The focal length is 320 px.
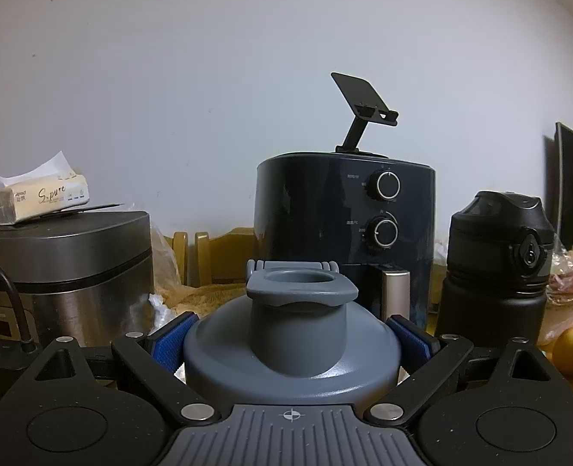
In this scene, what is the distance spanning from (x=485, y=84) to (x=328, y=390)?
4.053 feet

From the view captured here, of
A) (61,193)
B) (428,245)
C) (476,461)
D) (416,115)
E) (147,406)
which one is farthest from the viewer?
(416,115)

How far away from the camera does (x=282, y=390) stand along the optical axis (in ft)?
0.277

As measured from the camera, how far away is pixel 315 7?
2.485 ft

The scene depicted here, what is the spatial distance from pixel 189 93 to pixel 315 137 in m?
0.342

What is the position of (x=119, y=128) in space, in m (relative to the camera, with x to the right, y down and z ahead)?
(-0.419, -0.266, 0.696)

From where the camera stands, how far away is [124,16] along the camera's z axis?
2.128 feet

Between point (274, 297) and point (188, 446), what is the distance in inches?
1.84

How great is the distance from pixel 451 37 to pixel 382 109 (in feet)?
2.692

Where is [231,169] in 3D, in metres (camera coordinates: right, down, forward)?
(-0.134, -0.156, 0.771)

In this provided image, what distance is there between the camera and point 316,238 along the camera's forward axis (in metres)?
0.381

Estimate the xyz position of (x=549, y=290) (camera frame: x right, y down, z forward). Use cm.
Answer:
(38.8, 8.2, 35.0)

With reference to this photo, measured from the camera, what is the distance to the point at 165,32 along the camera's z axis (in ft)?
2.245

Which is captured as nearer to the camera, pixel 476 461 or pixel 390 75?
pixel 476 461

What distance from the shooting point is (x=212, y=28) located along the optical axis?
2.331ft

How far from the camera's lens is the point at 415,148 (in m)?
0.874

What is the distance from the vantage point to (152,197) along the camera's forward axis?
73.6cm

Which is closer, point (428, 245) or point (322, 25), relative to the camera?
point (428, 245)

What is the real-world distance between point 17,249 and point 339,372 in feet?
0.980

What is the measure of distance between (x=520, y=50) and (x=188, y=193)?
1.441 metres

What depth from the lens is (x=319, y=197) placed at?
1.229ft

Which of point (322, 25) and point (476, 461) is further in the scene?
point (322, 25)

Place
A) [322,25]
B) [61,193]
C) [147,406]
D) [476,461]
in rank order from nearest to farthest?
[476,461], [147,406], [61,193], [322,25]
